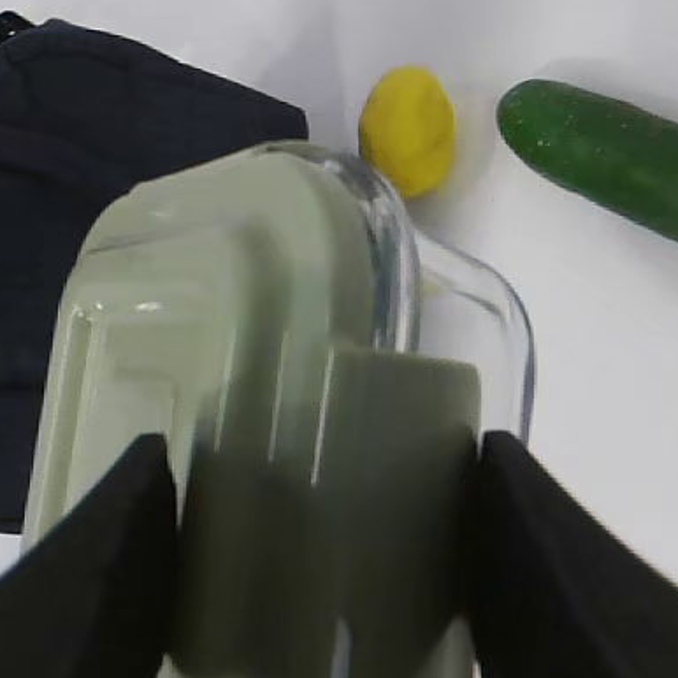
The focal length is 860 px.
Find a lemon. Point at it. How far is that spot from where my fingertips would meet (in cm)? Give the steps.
Where the fingertips would meet: at (320, 490), depth ~ 12.1 cm
Lemon: at (408, 113), depth ~ 42.5 cm
Ahead = object depth - fingertip depth = 42.5 - 12.1 = 30.4 cm
Right of the fingertips ~ 4.0 cm
Down from the fingertips ~ -12.3 cm
Total distance = sqrt(ahead**2 + right**2 + down**2) = sqrt(30.4**2 + 4.0**2 + (-12.3)**2) = 33.0 cm
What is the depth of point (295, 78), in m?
0.536
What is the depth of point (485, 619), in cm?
10.5
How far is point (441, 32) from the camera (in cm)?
47.7
